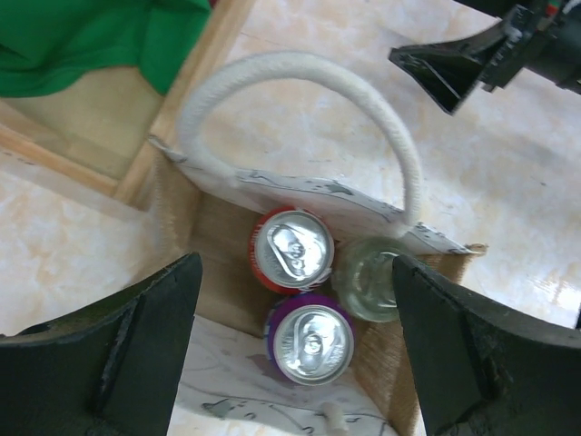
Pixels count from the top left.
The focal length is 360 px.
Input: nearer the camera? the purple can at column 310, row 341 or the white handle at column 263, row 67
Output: white handle
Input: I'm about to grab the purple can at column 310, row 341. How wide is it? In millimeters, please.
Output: 61
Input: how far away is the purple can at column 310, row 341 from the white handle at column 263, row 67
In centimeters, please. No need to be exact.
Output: 18
